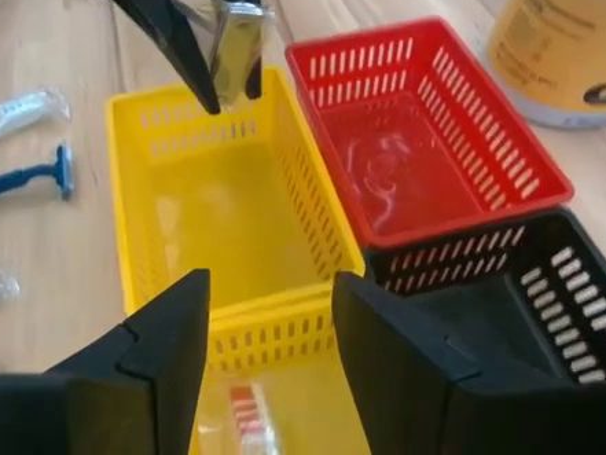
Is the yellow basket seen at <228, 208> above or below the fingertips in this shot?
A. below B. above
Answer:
B
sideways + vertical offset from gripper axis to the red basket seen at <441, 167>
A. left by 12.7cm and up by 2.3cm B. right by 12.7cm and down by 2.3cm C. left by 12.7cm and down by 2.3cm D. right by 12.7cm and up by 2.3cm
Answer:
B
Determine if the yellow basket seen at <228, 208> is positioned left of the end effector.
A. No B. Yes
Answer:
B
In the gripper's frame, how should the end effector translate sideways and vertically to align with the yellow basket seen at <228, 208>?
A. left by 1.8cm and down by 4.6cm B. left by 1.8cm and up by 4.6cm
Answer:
A
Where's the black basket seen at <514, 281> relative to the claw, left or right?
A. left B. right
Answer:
B
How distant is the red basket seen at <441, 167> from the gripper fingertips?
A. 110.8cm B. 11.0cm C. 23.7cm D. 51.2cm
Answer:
C
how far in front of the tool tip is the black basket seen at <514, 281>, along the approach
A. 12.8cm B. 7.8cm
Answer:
A
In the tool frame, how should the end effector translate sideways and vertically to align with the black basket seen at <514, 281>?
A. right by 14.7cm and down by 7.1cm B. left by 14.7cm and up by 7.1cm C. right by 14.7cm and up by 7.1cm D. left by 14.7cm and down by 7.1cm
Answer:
A
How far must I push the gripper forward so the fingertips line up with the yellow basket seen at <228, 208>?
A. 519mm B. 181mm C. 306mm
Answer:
B
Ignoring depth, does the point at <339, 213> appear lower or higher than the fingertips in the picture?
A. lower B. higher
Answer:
B
